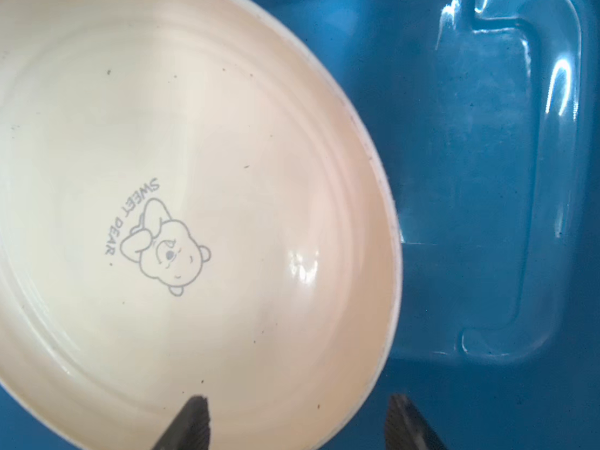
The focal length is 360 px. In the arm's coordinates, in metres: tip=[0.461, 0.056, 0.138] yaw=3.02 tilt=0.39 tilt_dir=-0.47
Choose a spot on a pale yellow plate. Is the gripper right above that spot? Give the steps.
Pale yellow plate: pixel (154, 191)
Going straight down, the gripper lands at: (341, 301)
Error right in the picture ≈ -0.087 m
Error up in the picture ≈ 0.032 m
Picture right, in the arm's axes = (cos(yaw), sin(yaw)) = (cos(3.02), sin(3.02)) = (-0.993, 0.121)
Picture up, in the arm's axes = (-sin(yaw), cos(yaw)) = (-0.121, -0.993)
Move = error right × picture right + error up × picture up = -0.087 × (-0.993, 0.121) + 0.032 × (-0.121, -0.993) = (0.083, -0.042) m
Target = tip + move = (0.461, 0.056) + (0.083, -0.042) = (0.544, 0.014) m
Distance to move = √(0.083² + (-0.042)²) = 0.093 m
Lined up (within 0.02 m)? 0.093 ≥ 0.02, so no
